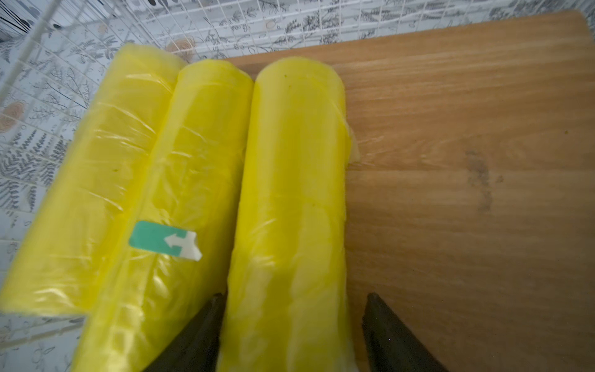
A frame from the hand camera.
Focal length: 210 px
The distance from the camera to the plain yellow roll @ (158, 287) comes out to 7 cm.
